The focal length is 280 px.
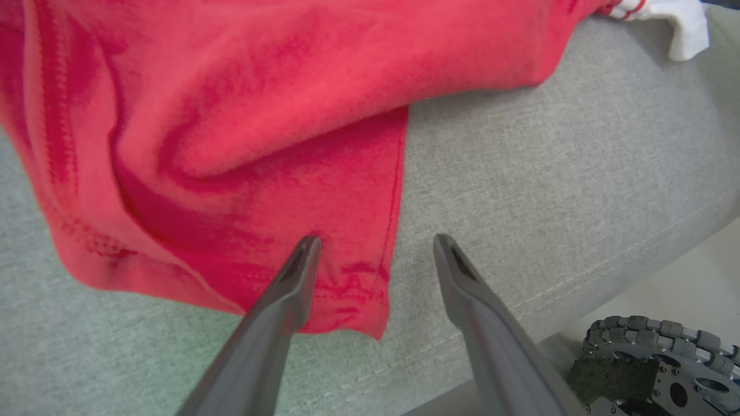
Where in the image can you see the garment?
(347, 219)

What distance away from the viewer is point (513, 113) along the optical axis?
136 mm

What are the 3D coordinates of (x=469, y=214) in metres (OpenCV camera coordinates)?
(0.045, 0.007, 0.127)

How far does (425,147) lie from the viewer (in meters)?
0.12

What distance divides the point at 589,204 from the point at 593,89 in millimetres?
63

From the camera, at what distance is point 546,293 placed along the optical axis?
0.423 feet

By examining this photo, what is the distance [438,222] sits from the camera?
0.12 meters

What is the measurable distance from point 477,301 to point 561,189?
9.9cm

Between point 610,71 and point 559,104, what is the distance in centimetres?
4.3

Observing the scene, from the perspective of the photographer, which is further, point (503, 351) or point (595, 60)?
point (595, 60)

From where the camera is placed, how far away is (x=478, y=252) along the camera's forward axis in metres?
0.13

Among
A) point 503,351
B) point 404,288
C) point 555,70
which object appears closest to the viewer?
point 503,351

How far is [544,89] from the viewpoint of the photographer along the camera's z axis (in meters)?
0.14

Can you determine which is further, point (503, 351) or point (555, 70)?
point (555, 70)

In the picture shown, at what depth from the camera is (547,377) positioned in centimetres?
5.3

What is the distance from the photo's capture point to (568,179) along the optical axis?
0.456ft

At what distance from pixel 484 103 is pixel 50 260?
17.7 cm

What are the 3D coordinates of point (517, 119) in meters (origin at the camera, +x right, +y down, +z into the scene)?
(0.072, -0.038, 0.137)
